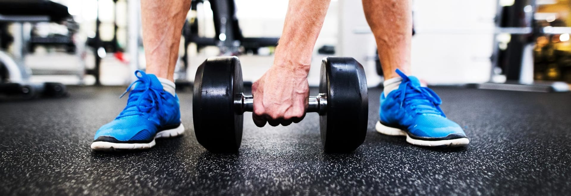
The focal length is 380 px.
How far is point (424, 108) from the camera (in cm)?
83.5
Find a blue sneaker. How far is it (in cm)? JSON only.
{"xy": [142, 117], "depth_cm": 77.3}
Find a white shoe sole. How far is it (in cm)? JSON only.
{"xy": [419, 142], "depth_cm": 78.0}
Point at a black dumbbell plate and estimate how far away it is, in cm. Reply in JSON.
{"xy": [217, 104], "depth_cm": 63.5}
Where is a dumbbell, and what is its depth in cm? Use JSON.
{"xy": [233, 102], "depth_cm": 65.1}
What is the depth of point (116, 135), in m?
0.71
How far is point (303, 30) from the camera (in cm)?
67.1
